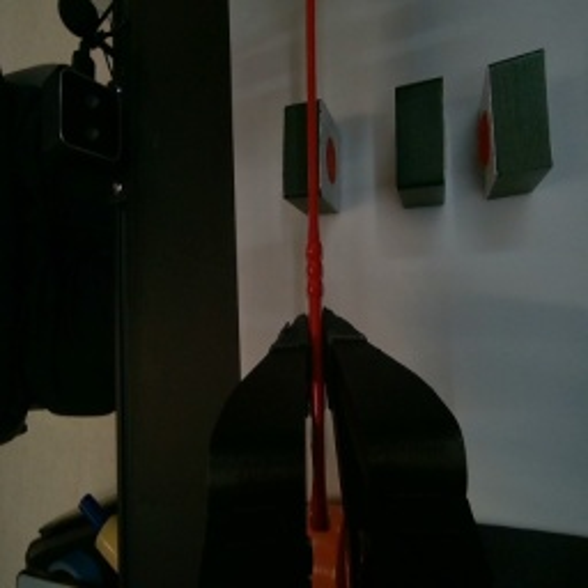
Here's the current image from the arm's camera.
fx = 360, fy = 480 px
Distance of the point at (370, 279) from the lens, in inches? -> About 8.0 in.
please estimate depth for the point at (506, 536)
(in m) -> About 0.179 m.
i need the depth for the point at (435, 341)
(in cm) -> About 19.1 cm.
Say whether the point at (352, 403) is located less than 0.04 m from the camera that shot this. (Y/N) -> N.
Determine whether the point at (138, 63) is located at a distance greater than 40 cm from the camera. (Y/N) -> N.
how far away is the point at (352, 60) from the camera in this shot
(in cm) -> About 20.8 cm.
